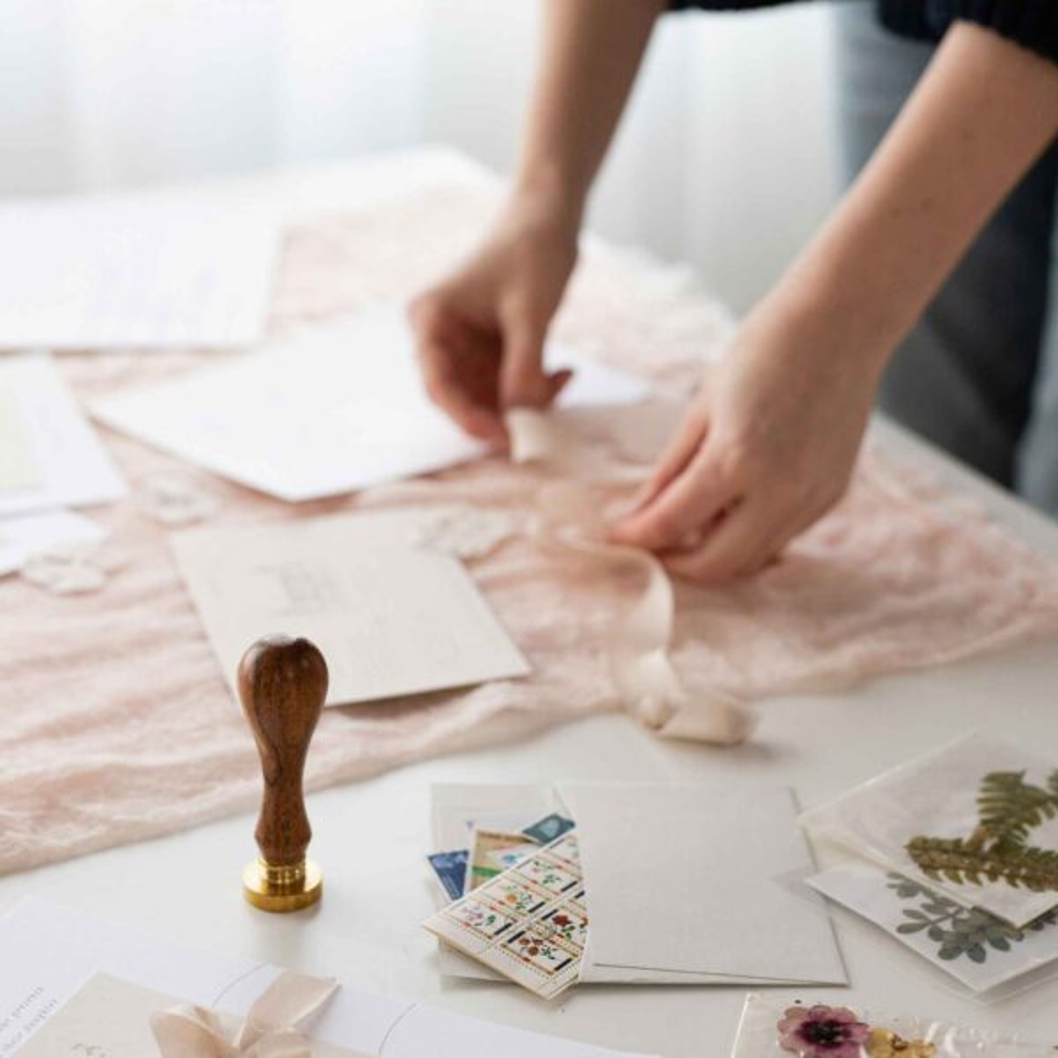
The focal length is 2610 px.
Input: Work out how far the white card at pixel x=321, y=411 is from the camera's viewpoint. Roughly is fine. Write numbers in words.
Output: one hundred twenty-two centimetres
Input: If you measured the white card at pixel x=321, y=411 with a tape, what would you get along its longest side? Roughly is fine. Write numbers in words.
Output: twenty-five centimetres
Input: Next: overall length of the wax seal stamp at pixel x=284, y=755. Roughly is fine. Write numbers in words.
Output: nine centimetres
